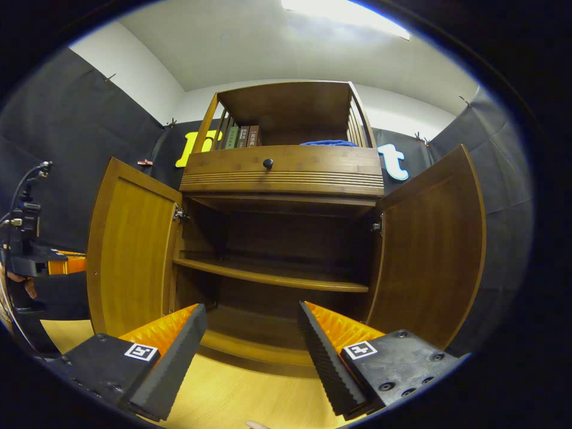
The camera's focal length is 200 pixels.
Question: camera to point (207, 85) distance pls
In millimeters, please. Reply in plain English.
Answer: Roughly 1771 millimeters from the viewpoint.

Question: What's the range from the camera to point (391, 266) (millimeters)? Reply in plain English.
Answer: Close to 318 millimeters.

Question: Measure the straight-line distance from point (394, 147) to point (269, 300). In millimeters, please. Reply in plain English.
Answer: Best guess: 1221 millimeters.

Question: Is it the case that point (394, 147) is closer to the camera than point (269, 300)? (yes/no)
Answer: No

